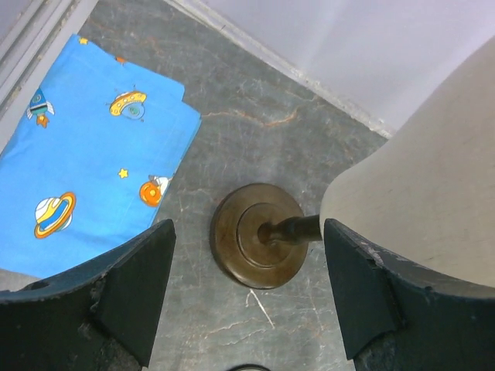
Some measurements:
If the arm reached for the image centre instead of the blue printed cloth near (93, 154), which way would it be off from the blue printed cloth near (93, 154), right or left?
A. left B. right
-> B
With the least rotation, the arm should get the blue printed cloth near (93, 154) off the edge of the image. Should the camera yaw left or right?
A. right B. left
-> A
